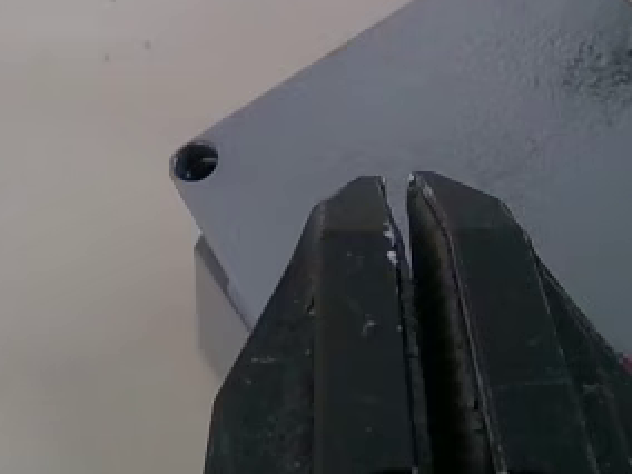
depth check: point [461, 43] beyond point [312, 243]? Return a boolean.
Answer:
True
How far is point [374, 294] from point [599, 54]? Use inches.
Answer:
Straight line: 3.2 inches.
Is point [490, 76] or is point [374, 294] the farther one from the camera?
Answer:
Probably point [490, 76].
